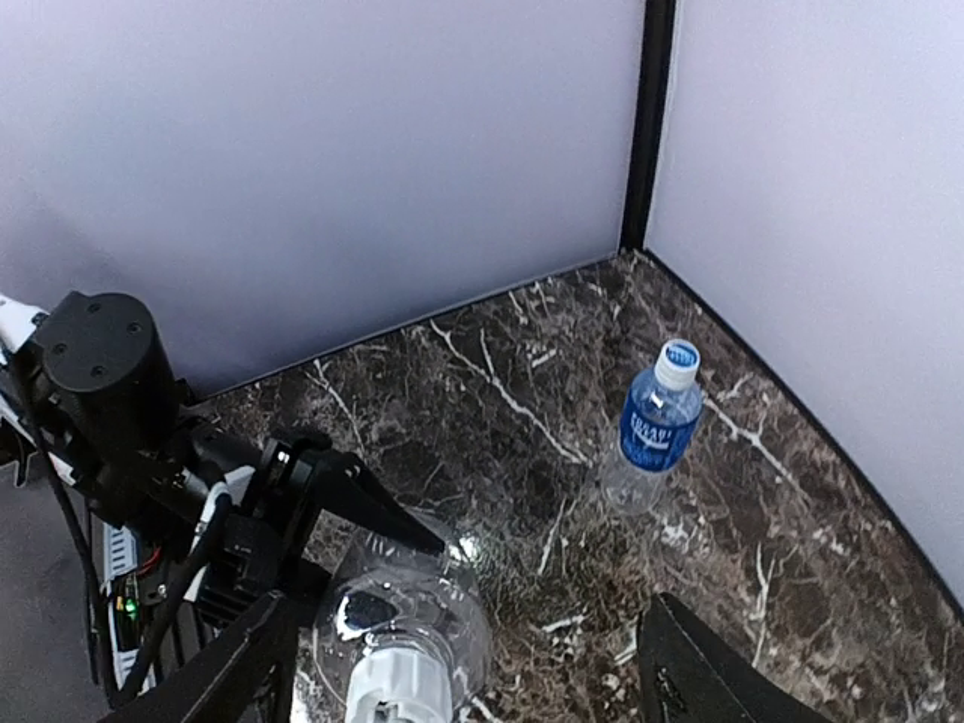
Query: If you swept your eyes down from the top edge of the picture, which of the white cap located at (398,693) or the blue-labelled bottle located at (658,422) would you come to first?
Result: the blue-labelled bottle
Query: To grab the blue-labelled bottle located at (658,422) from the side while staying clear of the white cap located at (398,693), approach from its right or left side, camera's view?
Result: right
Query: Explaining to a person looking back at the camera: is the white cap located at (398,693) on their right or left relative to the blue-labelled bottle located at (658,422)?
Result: right
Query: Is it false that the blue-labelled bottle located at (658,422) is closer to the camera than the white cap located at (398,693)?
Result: yes
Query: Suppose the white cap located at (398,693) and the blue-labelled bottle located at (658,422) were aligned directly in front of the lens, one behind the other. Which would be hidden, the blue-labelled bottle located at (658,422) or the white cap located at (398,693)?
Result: the blue-labelled bottle
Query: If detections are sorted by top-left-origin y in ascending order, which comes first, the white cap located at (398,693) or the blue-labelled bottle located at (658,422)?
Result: the blue-labelled bottle
